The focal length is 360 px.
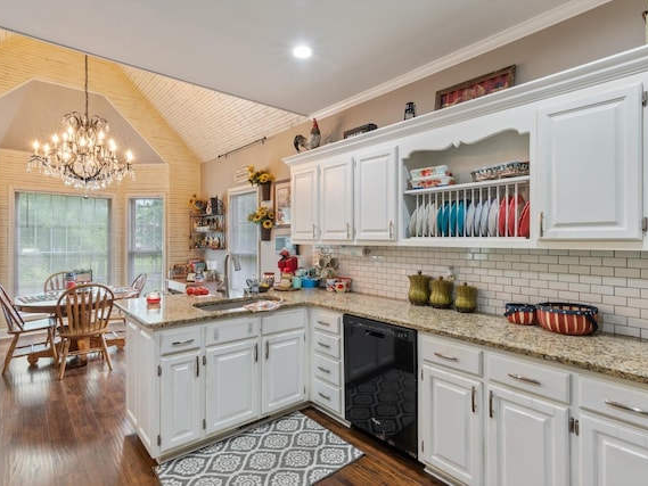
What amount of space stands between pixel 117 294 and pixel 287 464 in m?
3.23

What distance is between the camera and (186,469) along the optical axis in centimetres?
226

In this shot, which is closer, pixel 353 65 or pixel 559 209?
pixel 559 209

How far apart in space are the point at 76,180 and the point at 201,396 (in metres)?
3.29

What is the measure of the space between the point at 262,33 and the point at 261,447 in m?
2.86

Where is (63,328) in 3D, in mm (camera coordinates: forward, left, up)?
(3836, 2869, -938)

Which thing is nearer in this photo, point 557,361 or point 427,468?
point 557,361

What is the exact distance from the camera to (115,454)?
2415 mm

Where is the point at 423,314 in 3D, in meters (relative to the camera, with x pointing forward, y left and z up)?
(2.51, -0.69, -0.50)

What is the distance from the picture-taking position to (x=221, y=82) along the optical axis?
311cm

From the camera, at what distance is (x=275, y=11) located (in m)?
2.15

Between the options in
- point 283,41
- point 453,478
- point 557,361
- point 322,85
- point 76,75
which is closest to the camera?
point 557,361

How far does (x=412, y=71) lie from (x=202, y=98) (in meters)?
3.18

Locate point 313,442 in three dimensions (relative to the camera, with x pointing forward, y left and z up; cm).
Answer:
(259, 8, -145)

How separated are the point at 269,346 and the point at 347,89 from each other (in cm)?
239

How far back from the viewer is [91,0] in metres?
1.98

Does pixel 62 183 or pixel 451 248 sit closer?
pixel 451 248

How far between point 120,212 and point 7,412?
3.86 meters

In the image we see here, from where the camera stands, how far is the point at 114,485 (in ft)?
6.90

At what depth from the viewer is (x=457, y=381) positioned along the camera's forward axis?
6.74 ft

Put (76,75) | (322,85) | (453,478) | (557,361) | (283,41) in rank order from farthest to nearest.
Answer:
(76,75), (322,85), (283,41), (453,478), (557,361)

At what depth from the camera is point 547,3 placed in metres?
2.14

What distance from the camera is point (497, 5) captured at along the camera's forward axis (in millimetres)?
2143
